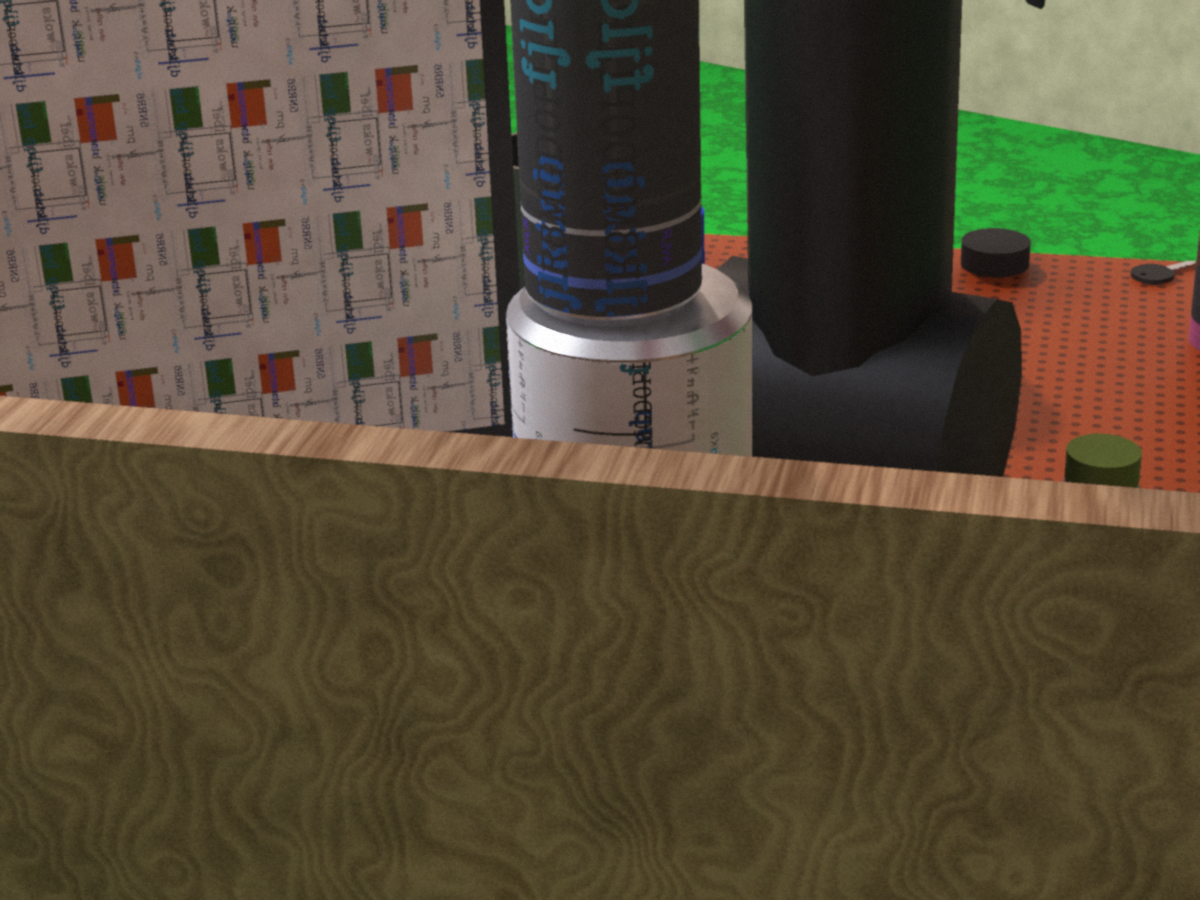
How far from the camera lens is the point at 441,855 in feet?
1.98

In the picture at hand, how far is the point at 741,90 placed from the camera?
413.0 centimetres

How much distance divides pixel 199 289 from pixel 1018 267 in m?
0.65

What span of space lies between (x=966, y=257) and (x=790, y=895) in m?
0.78

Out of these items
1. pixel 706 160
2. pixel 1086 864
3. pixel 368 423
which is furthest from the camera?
pixel 706 160

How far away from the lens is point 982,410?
856mm

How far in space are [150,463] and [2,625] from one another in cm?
7.7

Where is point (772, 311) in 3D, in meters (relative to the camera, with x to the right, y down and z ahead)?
(0.067, -0.054, 0.836)

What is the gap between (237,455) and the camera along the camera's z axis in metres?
0.56

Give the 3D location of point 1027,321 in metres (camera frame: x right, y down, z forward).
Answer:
(0.247, -0.074, 1.234)

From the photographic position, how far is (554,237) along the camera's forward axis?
2.008 feet

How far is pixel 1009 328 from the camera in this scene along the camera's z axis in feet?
2.85

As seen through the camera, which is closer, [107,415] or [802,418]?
[107,415]

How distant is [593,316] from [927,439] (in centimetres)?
23.7

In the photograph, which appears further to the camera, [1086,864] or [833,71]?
[833,71]

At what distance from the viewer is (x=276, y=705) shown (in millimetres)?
594

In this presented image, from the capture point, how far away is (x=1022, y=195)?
3584 mm

